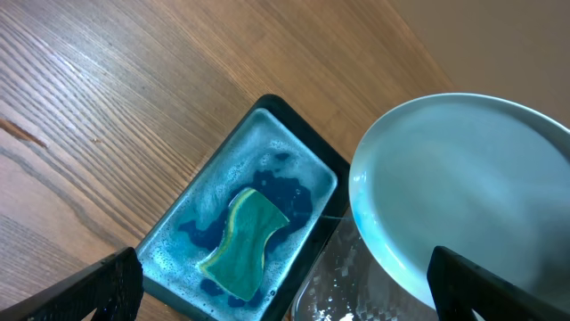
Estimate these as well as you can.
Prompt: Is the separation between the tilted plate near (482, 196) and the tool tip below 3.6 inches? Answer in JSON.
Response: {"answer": false}

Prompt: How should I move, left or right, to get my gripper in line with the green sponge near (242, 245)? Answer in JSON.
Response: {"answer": "left"}

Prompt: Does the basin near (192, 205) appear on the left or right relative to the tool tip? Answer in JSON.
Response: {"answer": "left"}

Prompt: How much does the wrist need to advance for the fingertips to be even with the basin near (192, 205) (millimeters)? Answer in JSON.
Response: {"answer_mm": 216}

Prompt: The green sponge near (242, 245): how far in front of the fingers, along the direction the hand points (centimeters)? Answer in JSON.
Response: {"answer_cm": 21.1}

